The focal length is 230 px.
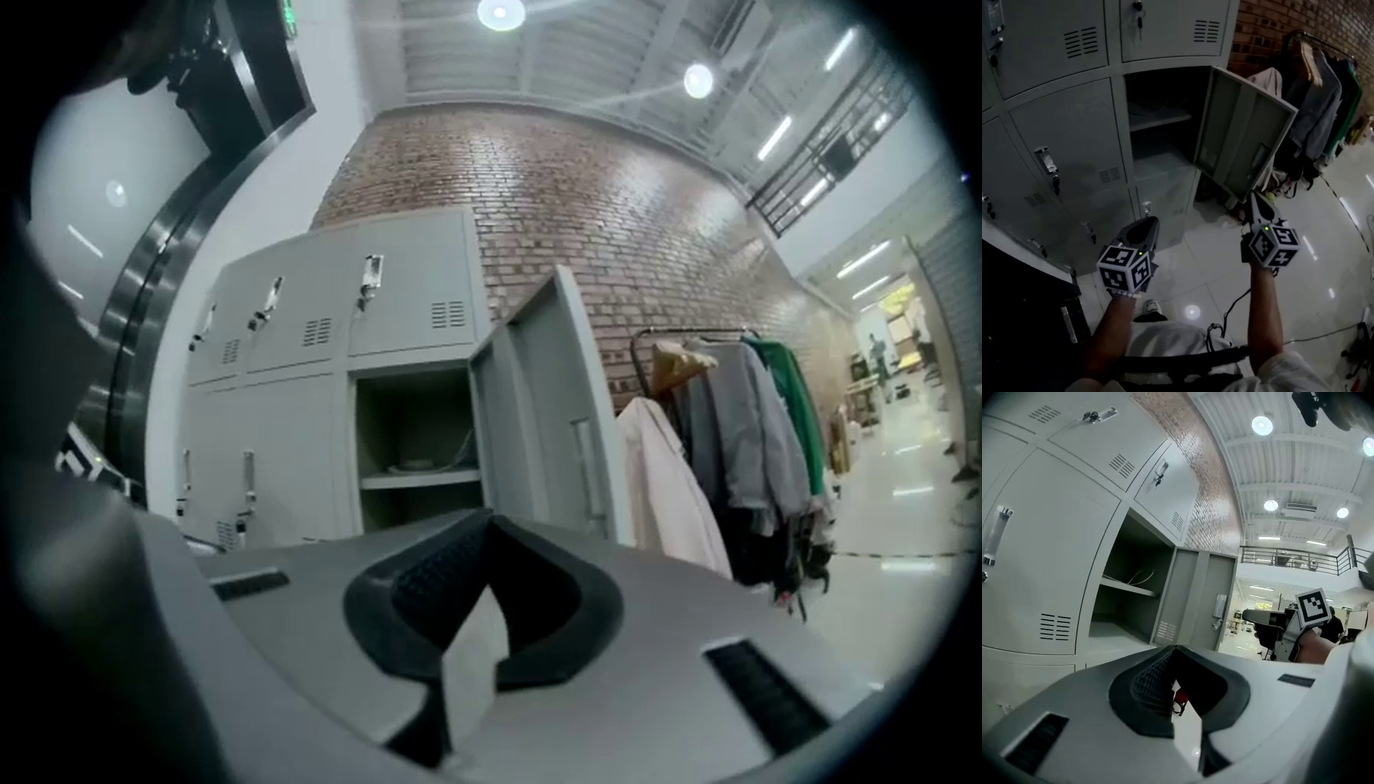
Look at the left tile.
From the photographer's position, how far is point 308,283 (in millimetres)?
456

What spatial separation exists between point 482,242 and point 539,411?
1093mm

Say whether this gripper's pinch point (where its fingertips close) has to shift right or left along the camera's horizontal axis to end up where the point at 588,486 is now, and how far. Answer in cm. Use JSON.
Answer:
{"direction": "right", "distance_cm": 9.6}

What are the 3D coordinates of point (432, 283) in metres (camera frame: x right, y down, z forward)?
(-0.128, -0.227, 0.471)

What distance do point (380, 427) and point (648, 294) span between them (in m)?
1.369

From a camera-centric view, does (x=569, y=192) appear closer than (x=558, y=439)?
No

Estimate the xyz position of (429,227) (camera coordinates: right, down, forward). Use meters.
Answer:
(-0.161, -0.418, 0.520)

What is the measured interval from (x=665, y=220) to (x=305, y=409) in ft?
7.749

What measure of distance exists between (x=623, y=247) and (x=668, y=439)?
3.845ft

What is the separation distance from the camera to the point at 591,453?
0.191 meters

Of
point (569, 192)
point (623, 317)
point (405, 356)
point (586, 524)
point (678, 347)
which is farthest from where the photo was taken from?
point (569, 192)

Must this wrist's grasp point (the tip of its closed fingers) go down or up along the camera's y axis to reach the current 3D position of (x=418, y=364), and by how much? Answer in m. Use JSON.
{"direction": "up", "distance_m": 0.096}

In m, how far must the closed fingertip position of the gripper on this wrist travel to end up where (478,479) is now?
0.339

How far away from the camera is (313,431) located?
0.371 m

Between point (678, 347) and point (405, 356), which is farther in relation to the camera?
point (678, 347)

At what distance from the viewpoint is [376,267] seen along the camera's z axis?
1.564ft

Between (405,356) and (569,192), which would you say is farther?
(569,192)

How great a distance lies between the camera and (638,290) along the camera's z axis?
105.2 centimetres

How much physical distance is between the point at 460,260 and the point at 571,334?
16.02 inches

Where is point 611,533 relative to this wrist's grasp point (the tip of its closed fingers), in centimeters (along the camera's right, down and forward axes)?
(10.6, 6.7, 5.3)

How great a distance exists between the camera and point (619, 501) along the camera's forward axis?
0.163 meters

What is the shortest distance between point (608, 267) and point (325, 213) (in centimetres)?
175.0

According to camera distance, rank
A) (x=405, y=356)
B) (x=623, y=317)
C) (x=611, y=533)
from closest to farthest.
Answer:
(x=611, y=533) → (x=405, y=356) → (x=623, y=317)

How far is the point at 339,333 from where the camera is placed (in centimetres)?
42.7

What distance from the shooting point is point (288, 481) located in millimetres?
342

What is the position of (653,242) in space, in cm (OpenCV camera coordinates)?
(108.4, -96.5, 119.5)

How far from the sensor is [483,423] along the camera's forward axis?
39.4 cm
